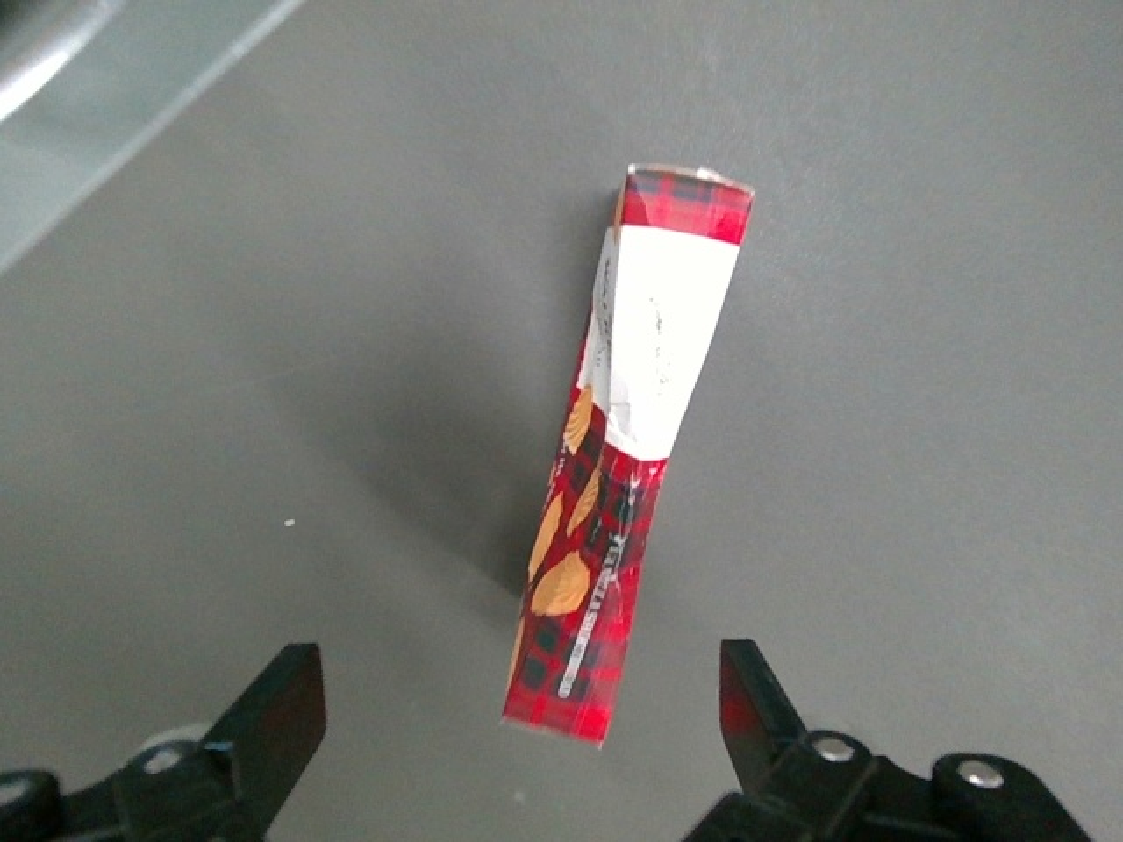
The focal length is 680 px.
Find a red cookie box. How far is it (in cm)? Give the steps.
Position in the image: (623, 455)
Edges: (539, 729), (692, 171)
Size in the image = sqrt((692 - 539)^2 + (729 - 171)^2) = 579 px
True size: about 21.3 cm
Distance from the camera = focal length * true size / size in the image = 680 * 21.3 / 579 = 25.0 cm
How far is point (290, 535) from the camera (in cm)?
37.1
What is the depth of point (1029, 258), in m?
0.316
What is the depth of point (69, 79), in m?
0.322
